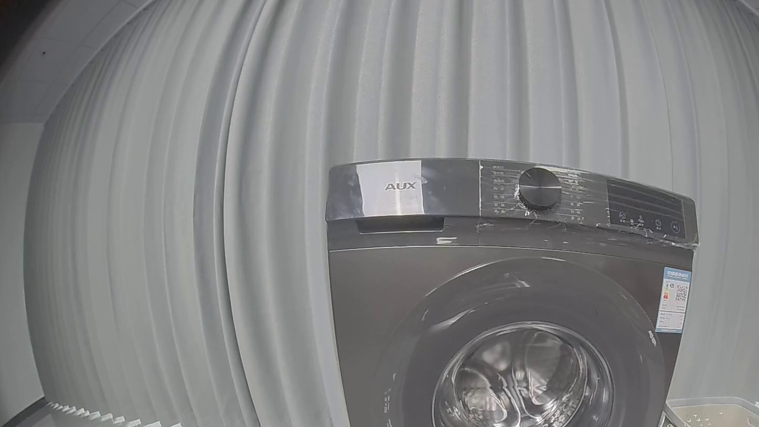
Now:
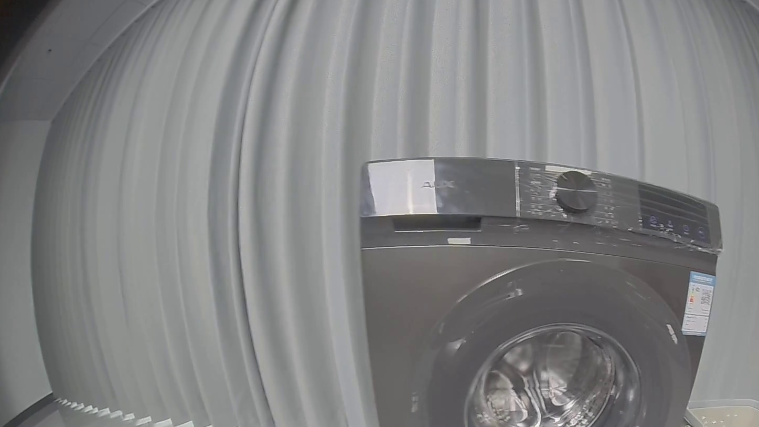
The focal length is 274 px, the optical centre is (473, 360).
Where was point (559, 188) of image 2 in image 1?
[522, 186]
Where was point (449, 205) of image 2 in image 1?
[412, 205]
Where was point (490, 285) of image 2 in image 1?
[452, 285]
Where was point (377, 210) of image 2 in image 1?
[342, 213]
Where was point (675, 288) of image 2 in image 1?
[648, 285]
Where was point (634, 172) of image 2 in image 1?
[614, 169]
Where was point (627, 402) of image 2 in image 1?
[601, 401]
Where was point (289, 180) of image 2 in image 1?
[272, 182]
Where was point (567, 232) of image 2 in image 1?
[532, 230]
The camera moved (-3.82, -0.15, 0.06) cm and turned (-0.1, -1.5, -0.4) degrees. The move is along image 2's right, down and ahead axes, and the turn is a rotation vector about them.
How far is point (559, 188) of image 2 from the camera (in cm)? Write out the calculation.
Match in image 1: (522, 186)
Lens distortion: too large to triangulate
Depth ≈ 31.7 cm
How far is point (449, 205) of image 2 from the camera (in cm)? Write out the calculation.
Match in image 1: (412, 205)
Lens distortion: too large to triangulate
Depth ≈ 32.5 cm
